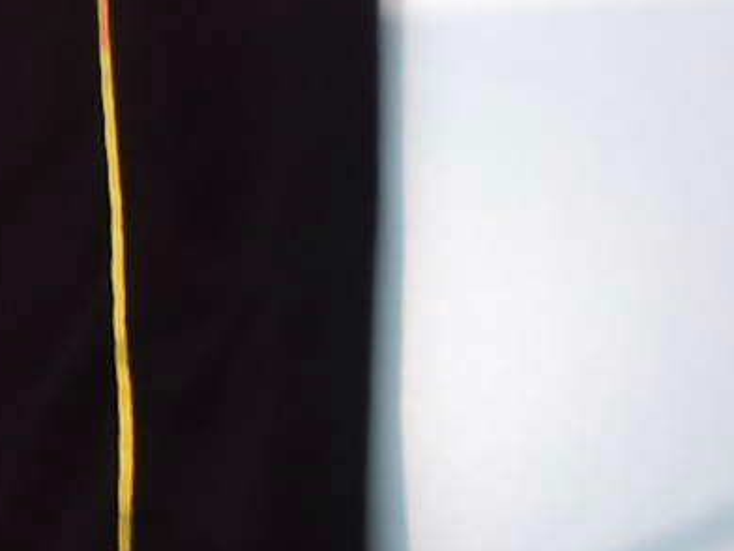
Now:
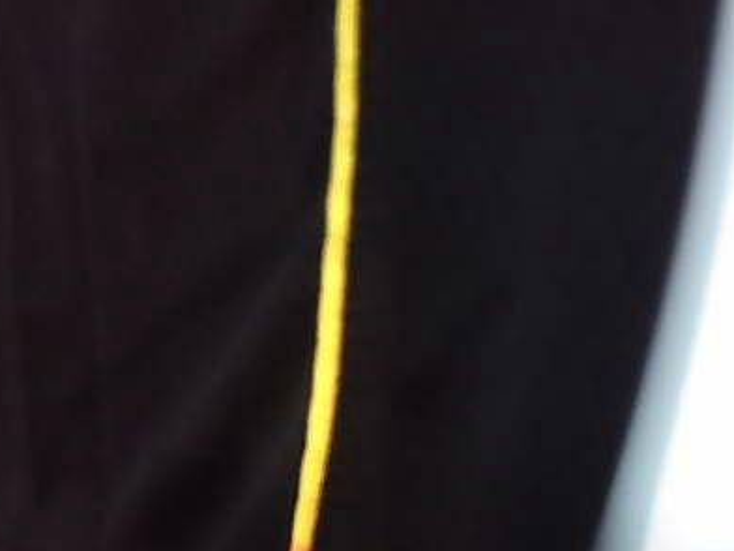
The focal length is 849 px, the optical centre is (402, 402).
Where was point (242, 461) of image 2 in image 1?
[85, 510]
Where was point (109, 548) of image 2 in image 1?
out of view
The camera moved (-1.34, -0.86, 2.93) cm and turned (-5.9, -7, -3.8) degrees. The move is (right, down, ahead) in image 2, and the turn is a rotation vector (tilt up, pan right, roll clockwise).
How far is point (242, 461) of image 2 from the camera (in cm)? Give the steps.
Same point in image 1: (85, 510)
Lens distortion: small
Without the rotation = (85, 510) rotated by (5.9, 7, 3.8) degrees = (197, 403)
Disparity in y = 403 - 461 = -58 px
Pixels from centre = 403 - 402 = 1 px
Depth = (focal length * move down - pixels from centre * move ahead) / disparity = (849 * (-0.86) - 1 * 2.93) / (-58) = (-730.14 - 2.93) / (-58) = -733.07 / (-58) = 12.6 cm
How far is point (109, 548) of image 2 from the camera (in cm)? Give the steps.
Same point in image 1: out of view, so can't triangulate
Estimated depth ≈ 14.5 cm
